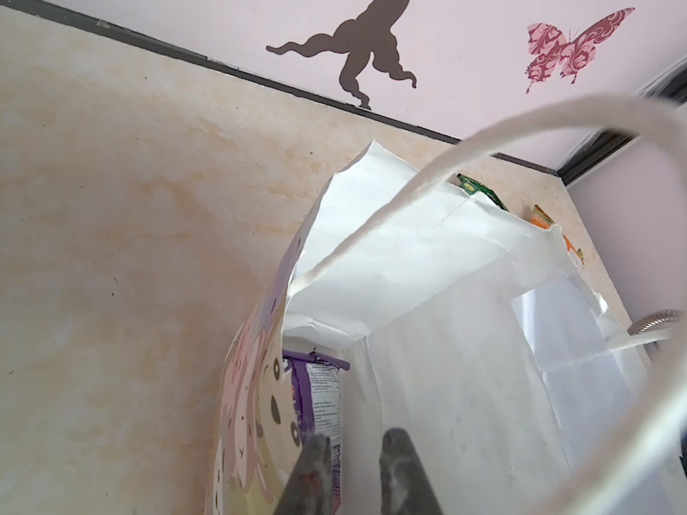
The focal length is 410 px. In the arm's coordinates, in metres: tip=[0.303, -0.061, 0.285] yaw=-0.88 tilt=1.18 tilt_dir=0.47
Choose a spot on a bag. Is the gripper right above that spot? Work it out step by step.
Bag: at (426, 259)
Spot straight below the gripper: (237, 505)
Gap right in the picture ≈ 0.084 m
Gap up in the picture ≈ 0.116 m
Picture right, in the arm's axes = (cos(yaw), sin(yaw)) = (cos(-0.88), sin(-0.88)) = (0.637, -0.771)
Picture up, in the arm's axes = (-sin(yaw), cos(yaw)) = (0.771, 0.637)
Move = gap right × picture right + gap up × picture up = 0.084 × (0.637, -0.771) + 0.116 × (0.771, 0.637) = (0.143, 0.009) m
Goal = tip + move = (0.303, -0.061) + (0.143, 0.009) = (0.446, -0.052) m
Length of the move = √(0.143² + 0.009²) = 0.143 m
Lined up (within 0.02 m)? 0.143 ≥ 0.02, so no
